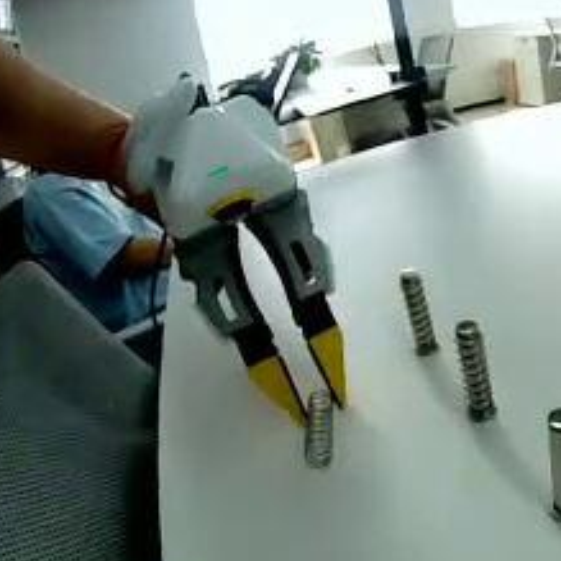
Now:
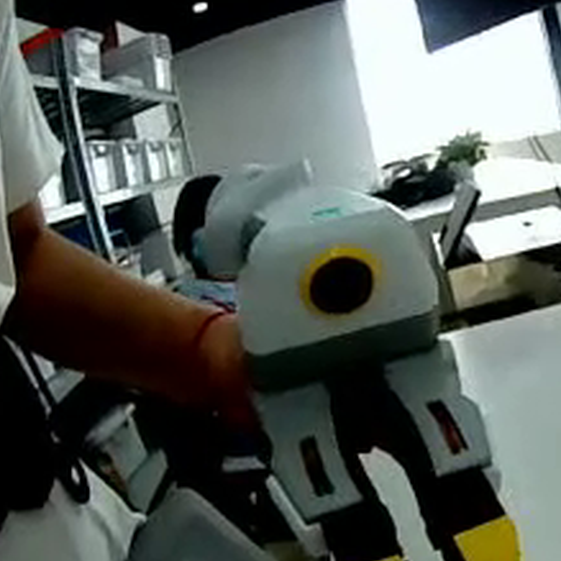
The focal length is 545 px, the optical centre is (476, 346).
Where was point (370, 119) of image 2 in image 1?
[203, 36]
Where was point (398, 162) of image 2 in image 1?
[234, 81]
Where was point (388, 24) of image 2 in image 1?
out of view
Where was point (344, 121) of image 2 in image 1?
[181, 44]
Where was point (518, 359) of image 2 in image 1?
[341, 184]
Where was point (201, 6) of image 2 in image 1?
out of view
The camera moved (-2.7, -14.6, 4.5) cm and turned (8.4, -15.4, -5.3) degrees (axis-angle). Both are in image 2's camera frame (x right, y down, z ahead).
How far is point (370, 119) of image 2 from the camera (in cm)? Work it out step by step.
Match in image 1: (203, 36)
Lens distortion: too large to triangulate
Depth ≈ 394.7 cm
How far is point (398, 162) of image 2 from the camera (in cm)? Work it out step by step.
Match in image 1: (234, 81)
Lens distortion: too large to triangulate
Depth ≈ 402.3 cm
